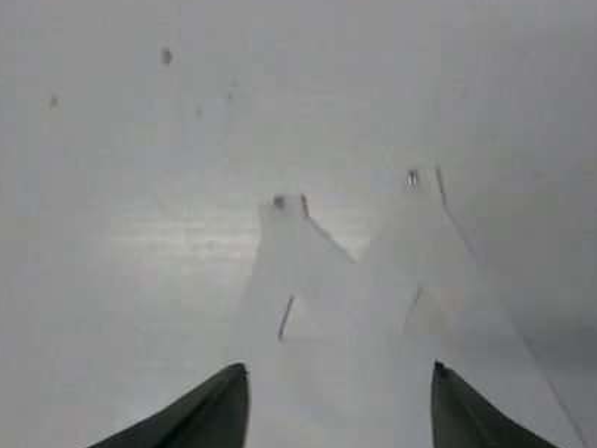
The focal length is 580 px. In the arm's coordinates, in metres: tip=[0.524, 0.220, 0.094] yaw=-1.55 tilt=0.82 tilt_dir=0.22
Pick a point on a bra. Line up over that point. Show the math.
Bra: at (361, 273)
Where the gripper would land: (388, 340)
Gap right in the image ≈ -0.010 m
Gap up in the image ≈ 0.025 m
Image right, in the arm's axes = (cos(yaw), sin(yaw)) = (cos(-1.55), sin(-1.55)) = (0.021, -1.000)
Image up, in the arm's axes = (-sin(yaw), cos(yaw)) = (1.000, 0.021)
Move = gap right × image right + gap up × image up = -0.010 × (0.021, -1.000) + 0.025 × (1.000, 0.021) = (0.025, 0.011) m
New position = tip + move = (0.524, 0.220) + (0.025, 0.011) = (0.549, 0.231) m
Length of the move = √(0.025² + 0.011²) = 0.027 m
Lined up before the move (within 0.02 m)? 0.027 ≥ 0.02, so no
